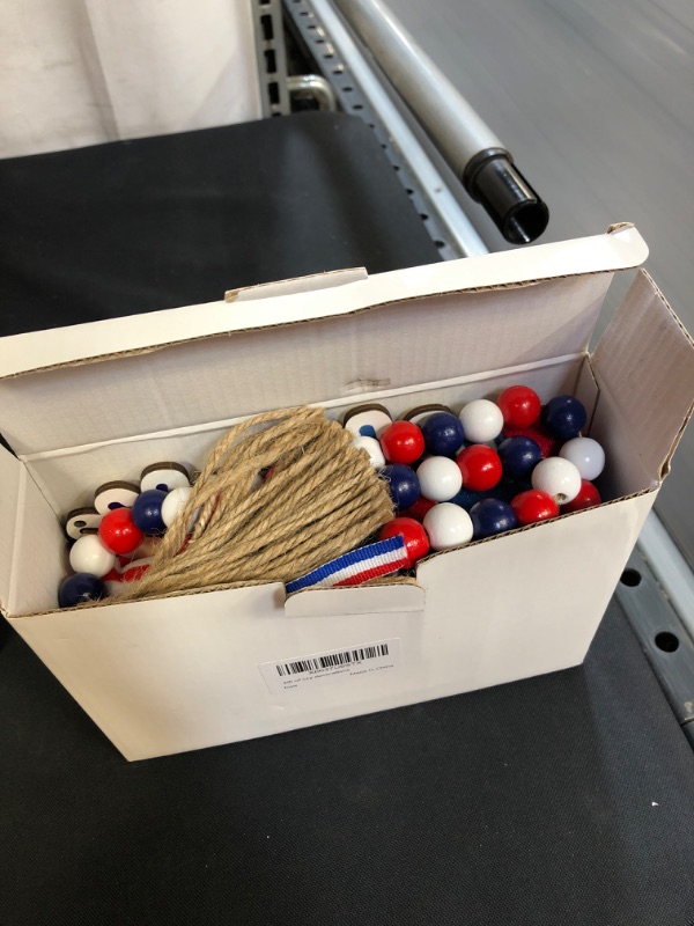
Q: Give me the depth of the jute twine bundle.
A: 34.0 cm.
Q: Give me the depth of the barcode on label @ (x=333, y=667).
A: 34.9 cm.
Q: Give me the depth of the red white and blue striped ribbon @ (x=356, y=566).
A: 30.9 cm.
Q: Give me the depth of the surface at (x=278, y=599).
A: 30.5 cm.
Q: Give me the depth of the surface at (x=571, y=788).
A: 37.0 cm.
Q: Give me the depth of the surface at (x=545, y=376).
A: 39.9 cm.
Q: What distance is the surface at (x=501, y=207) from the camera at?
A: 35.0 cm.
Q: how far the red white and blue striped ribbon @ (x=356, y=566) from the barcode on label @ (x=333, y=667)
A: 5.8 cm.
